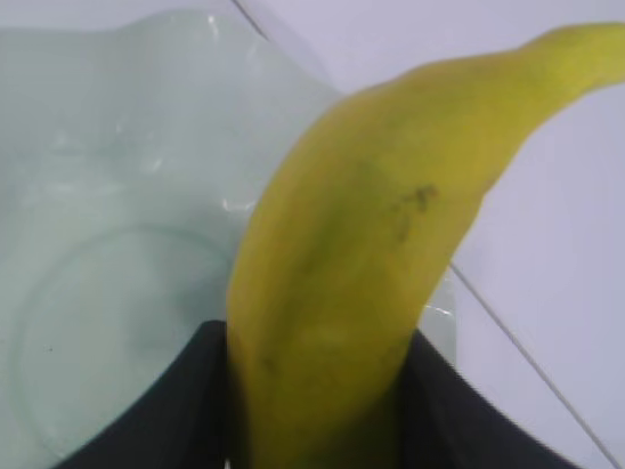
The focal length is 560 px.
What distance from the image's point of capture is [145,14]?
20.6cm

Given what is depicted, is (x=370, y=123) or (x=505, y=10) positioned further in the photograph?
(x=505, y=10)

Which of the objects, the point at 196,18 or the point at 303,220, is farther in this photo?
the point at 196,18

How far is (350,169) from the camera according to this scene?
90 millimetres

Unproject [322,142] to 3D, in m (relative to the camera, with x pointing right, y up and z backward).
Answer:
(0.002, 0.016, -0.097)

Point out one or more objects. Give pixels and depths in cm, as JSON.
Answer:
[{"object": "plate", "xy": [71, 245], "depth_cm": 19.4}, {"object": "banana", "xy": [389, 236], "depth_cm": 8.8}]

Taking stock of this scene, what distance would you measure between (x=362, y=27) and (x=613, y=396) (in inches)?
12.48

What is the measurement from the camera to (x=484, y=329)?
0.327 metres

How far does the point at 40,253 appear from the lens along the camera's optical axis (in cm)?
18.8

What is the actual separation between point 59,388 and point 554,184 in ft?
1.005

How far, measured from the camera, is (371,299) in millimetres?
89

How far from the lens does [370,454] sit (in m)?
0.094

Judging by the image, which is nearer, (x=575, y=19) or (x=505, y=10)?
(x=505, y=10)

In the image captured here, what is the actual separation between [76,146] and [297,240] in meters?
0.125

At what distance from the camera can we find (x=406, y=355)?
10.3cm

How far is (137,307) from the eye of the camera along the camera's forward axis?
0.208 metres

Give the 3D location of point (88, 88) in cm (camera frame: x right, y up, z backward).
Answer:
(-7.7, 5.0, -19.1)

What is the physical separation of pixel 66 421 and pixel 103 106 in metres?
0.110
